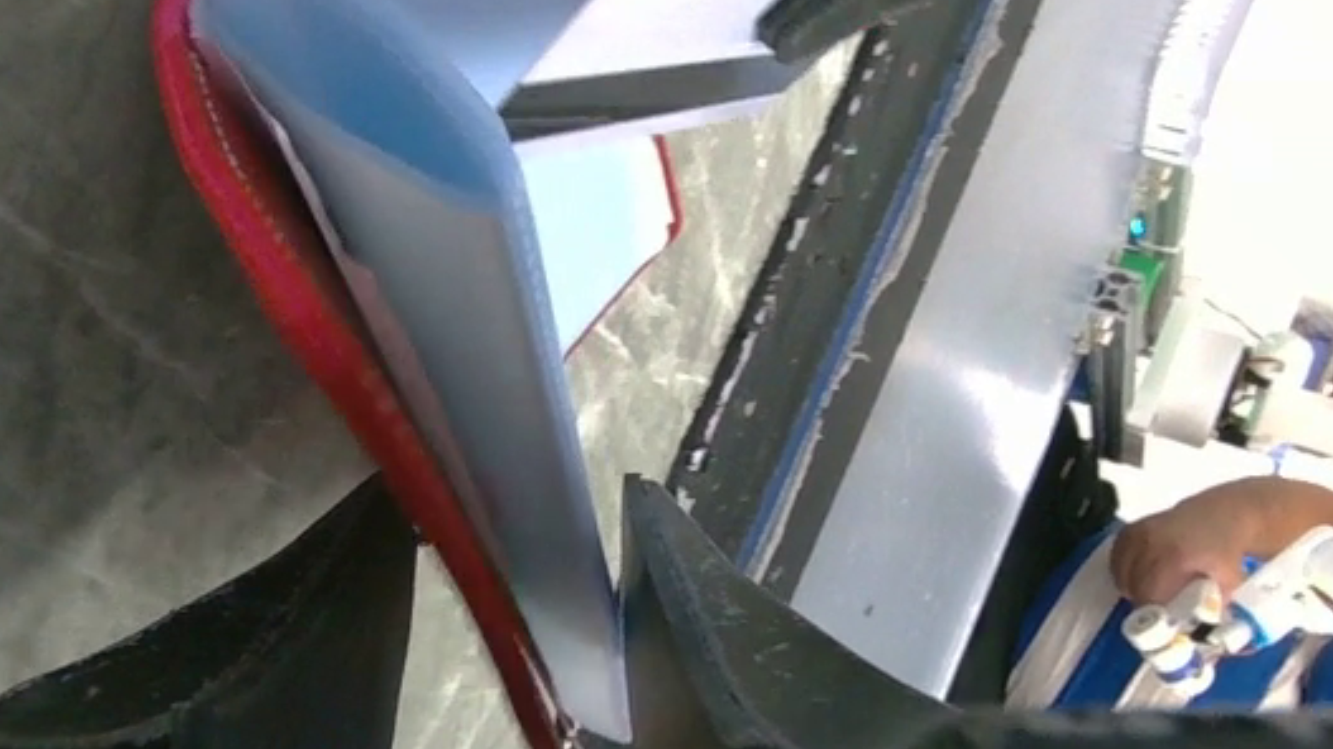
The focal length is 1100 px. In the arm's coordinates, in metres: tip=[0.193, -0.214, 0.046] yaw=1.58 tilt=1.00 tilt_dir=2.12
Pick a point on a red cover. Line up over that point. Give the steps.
Red cover: pixel (231, 163)
Where the gripper would land: (313, 412)
Error right in the picture ≈ -0.025 m
Error up in the picture ≈ 0.048 m
Picture right, in the arm's axes = (cos(yaw), sin(yaw)) = (cos(1.58), sin(1.58)) = (-0.009, 1.000)
Picture up, in the arm's axes = (-sin(yaw), cos(yaw)) = (-1.000, -0.009)
Move = error right · picture right + error up · picture up = -0.025 · (-0.009, 1.000) + 0.048 · (-1.000, -0.009) = (-0.048, -0.025) m
Goal = tip + move = (0.193, -0.214) + (-0.048, -0.025) = (0.145, -0.239) m
Distance to move = √((-0.048)² + (-0.025)²) = 0.054 m
Lined up before the move (within 0.02 m)? 0.054 ≥ 0.02, so no
